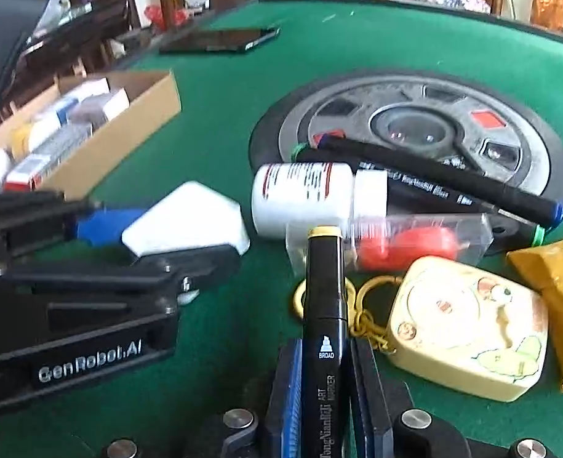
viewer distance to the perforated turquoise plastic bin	Perforated turquoise plastic bin not found
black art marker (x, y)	[325, 366]
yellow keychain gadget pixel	[468, 329]
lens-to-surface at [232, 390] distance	14 cm
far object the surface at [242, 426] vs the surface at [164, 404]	The surface at [164, 404]
